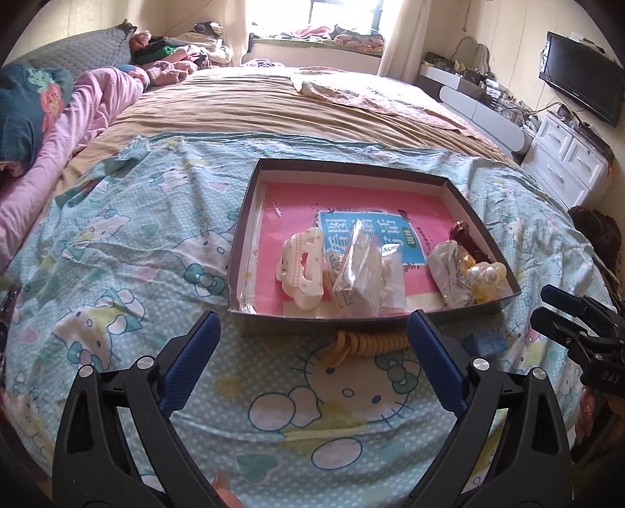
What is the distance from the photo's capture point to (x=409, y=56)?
188.4 cm

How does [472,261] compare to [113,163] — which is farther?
[113,163]

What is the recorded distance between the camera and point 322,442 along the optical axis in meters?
0.13

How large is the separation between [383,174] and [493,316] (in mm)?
249

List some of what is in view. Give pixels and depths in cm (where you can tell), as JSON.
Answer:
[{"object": "orange coil hair tie", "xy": [371, 342]}, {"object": "Hello Kitty bedspread", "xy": [117, 254], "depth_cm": 21.9}, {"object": "clear plastic bag", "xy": [363, 274]}, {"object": "shallow dark box", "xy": [352, 166], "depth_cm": 32.5}, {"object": "wall TV", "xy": [578, 82]}]

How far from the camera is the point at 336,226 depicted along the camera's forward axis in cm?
27.8

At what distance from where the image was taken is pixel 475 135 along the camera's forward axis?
724mm

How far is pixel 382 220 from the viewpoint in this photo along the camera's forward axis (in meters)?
0.29

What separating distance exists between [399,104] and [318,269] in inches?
35.52

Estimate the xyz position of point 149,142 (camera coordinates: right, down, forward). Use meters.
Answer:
(-0.365, -0.240, 0.411)

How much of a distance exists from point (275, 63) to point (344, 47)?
808 mm

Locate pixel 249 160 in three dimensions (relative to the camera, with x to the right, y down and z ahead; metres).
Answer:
(-0.104, -0.147, 0.367)

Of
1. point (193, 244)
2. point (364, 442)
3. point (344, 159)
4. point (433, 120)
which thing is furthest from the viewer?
point (433, 120)

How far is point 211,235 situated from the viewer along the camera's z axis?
242 mm

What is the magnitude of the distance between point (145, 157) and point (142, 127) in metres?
0.24

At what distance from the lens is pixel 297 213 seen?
289 millimetres

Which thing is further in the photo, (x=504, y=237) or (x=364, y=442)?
(x=504, y=237)

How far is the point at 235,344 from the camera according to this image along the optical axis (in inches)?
6.93
